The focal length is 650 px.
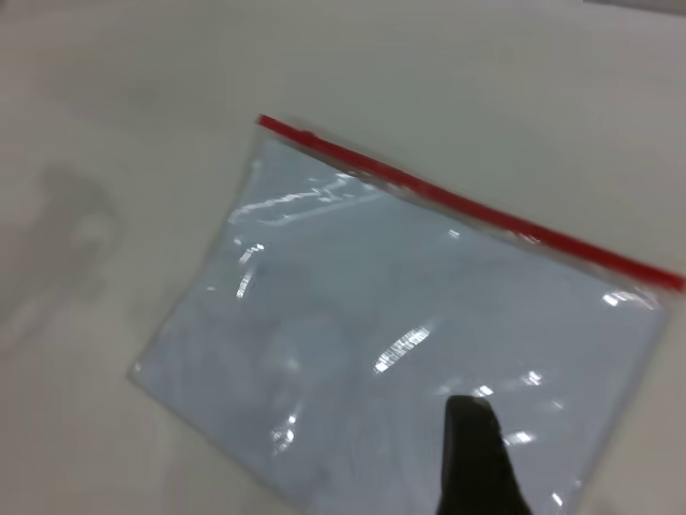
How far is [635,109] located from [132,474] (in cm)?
43.3

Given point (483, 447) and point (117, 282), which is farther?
point (117, 282)

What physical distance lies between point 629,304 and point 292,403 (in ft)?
0.737

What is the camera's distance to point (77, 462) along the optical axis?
496mm

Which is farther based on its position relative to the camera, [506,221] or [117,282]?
[117,282]

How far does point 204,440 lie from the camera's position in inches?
18.22

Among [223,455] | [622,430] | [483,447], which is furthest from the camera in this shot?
[223,455]

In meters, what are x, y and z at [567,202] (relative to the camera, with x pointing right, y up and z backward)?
(0.152, 0.040, -0.434)

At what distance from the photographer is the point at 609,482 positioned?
360 mm

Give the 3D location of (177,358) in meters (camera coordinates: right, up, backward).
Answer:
(-0.122, -0.073, -0.499)

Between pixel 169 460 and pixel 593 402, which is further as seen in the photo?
pixel 169 460

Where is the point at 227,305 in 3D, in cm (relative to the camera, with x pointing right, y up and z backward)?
(-8.4, -3.2, -50.0)

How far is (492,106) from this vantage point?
1.591 feet

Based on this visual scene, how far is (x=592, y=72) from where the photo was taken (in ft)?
1.525

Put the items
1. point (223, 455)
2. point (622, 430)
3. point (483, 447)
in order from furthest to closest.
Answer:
point (223, 455) → point (622, 430) → point (483, 447)

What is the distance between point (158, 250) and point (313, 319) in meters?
0.165

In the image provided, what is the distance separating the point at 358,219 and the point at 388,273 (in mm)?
52

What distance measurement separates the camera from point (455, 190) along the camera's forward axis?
46.8 centimetres

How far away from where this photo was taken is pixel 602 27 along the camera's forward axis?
0.474 meters

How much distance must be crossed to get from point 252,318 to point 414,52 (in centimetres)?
25.1

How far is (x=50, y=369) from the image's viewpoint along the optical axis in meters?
0.543

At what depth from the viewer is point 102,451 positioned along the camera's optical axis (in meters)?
0.491

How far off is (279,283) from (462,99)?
0.197 meters
